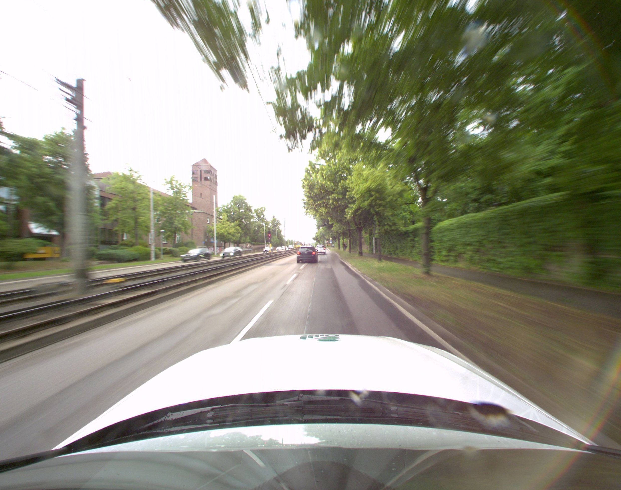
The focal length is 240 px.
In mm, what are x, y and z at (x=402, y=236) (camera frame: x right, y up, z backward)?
(7894, 767, -20578)

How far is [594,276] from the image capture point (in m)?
6.28

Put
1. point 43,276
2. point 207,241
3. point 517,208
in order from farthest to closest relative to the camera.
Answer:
point 207,241 > point 43,276 > point 517,208

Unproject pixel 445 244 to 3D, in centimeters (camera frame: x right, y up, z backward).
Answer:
(774, 3, -1373)

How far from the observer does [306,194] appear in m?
21.5

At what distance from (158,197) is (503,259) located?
4570 cm

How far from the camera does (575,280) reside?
6.59 meters

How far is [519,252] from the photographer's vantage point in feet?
28.4

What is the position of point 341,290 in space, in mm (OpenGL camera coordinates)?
(1004, -1443, -7859)

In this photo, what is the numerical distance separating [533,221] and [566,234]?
1.39 m

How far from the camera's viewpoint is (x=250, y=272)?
1353 centimetres

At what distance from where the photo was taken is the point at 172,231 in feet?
151

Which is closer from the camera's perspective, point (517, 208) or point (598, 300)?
point (598, 300)

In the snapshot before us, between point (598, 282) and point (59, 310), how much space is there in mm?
14073

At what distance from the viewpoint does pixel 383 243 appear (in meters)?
26.0

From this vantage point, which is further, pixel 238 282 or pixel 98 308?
pixel 238 282

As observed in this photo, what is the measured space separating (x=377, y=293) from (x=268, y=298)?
3.23 meters

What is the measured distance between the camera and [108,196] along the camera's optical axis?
121ft

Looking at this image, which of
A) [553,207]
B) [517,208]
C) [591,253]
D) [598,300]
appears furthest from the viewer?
[517,208]

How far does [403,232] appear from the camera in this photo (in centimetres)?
1998

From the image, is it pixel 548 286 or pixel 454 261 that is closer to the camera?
pixel 548 286

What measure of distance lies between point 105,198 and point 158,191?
724 centimetres

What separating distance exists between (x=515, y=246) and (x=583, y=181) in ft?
13.0
